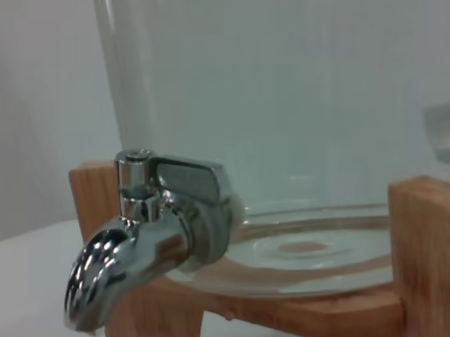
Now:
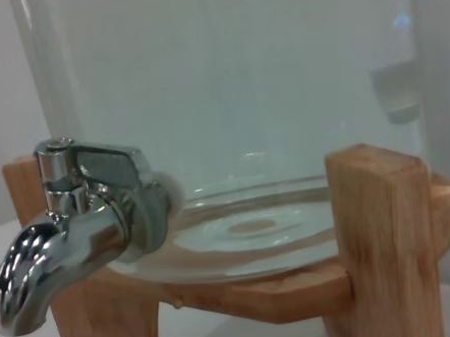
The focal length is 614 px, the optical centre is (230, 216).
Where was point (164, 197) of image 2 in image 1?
[227, 211]
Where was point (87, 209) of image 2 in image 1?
[156, 217]
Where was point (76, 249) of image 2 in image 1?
[143, 256]
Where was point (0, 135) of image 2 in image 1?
[50, 139]
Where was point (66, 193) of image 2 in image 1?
[139, 201]
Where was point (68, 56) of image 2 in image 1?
[148, 72]
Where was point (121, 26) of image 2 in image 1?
[201, 48]
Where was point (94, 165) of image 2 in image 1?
[173, 177]
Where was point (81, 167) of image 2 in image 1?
[160, 178]
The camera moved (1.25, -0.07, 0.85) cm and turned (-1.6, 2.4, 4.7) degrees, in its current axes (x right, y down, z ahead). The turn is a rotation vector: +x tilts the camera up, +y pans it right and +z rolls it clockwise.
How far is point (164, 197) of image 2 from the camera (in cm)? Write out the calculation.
Same point in image 1: (227, 211)
Lens distortion: small
With the camera's turn undone = (227, 211) rotated by (1.6, -2.4, -4.7) degrees = (200, 195)
Disparity in x = 200 − 164 = 36 px
Pixels from centre = 200 − 230 = -30 px
Depth = (focal length × move right − pixels from centre × move ahead) ÷ disparity = (614 × 1.25 − (-30) × 0.85) ÷ 36 = (767.5 − (-25.5)) ÷ 36 = 793 ÷ 36 = 22.0 cm
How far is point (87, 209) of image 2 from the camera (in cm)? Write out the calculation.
Same point in image 1: (156, 217)
Lens distortion: small
With the camera's turn undone = (156, 217) rotated by (1.6, -2.4, -4.7) degrees = (129, 207)
Disparity in x = 129 − 87 = 42 px
Pixels from centre = 129 − 230 = -101 px
Depth = (focal length × move right − pixels from centre × move ahead) ÷ disparity = (614 × 1.25 − (-101) × 0.85) ÷ 42 = (767.5 − (-85.85)) ÷ 42 = 853.35 ÷ 42 = 20.3 cm
